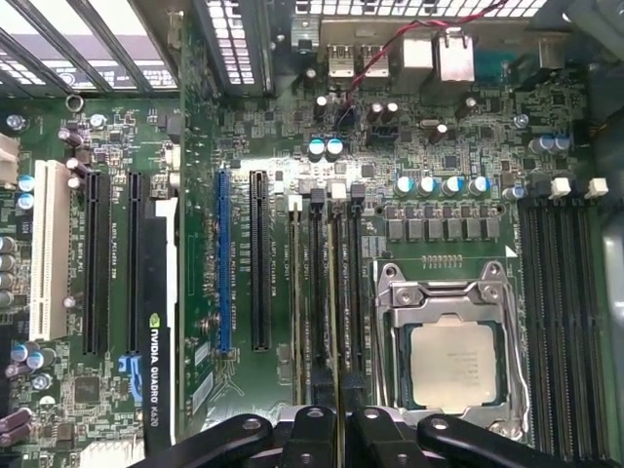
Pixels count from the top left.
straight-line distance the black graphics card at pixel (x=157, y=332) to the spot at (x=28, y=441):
0.12 m
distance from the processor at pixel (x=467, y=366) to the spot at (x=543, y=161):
0.12 m
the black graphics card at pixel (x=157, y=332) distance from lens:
0.13 m
